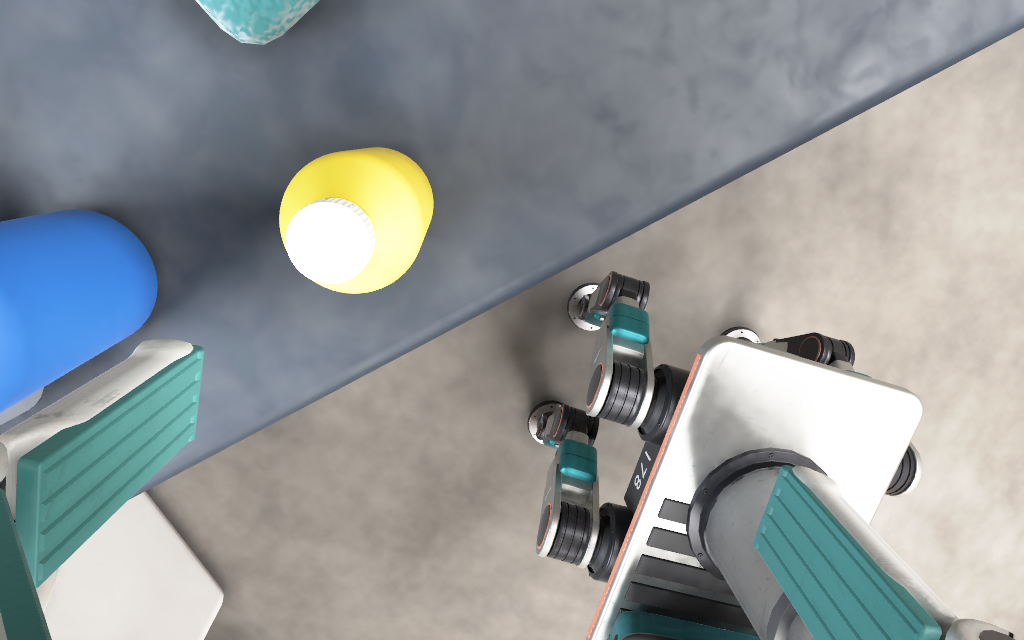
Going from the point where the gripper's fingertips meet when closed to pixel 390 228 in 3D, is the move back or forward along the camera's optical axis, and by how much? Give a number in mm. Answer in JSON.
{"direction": "forward", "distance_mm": 140}

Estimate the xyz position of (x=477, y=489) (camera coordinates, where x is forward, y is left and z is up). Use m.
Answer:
(1.451, 0.074, -0.365)

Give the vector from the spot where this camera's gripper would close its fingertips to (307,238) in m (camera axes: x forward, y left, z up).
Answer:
(0.102, 0.078, 0.065)

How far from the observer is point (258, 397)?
0.476m

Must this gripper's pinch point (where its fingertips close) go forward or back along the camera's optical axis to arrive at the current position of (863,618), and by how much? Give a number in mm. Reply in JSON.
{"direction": "back", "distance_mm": 39}

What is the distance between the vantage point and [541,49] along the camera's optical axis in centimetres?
42.8

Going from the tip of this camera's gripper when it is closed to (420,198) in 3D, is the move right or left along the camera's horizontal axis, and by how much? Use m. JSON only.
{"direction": "left", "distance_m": 0.042}

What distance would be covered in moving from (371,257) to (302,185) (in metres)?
0.047

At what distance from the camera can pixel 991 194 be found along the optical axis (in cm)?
135.7

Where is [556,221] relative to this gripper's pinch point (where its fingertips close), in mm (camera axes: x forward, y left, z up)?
(288, -35, 99)

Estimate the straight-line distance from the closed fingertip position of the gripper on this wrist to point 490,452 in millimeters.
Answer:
1286

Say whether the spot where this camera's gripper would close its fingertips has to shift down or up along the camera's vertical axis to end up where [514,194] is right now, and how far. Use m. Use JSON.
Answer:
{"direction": "up", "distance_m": 0.116}

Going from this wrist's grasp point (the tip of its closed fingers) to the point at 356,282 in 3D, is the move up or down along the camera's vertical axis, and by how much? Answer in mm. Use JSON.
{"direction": "up", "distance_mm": 50}

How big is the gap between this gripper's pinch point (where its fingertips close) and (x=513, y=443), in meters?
1.280

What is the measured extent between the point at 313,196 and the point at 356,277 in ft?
0.136

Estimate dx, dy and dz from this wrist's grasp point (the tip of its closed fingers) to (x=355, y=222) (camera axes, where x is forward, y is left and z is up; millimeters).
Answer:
(102, 58, 72)

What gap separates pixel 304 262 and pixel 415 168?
0.151 meters

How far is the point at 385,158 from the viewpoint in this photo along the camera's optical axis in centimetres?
34.0

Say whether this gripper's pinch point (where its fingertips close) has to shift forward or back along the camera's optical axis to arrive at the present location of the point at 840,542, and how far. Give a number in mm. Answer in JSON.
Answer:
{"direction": "back", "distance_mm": 27}

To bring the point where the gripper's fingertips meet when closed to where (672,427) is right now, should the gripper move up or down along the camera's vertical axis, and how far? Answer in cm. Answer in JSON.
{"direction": "down", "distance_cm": 10.1}
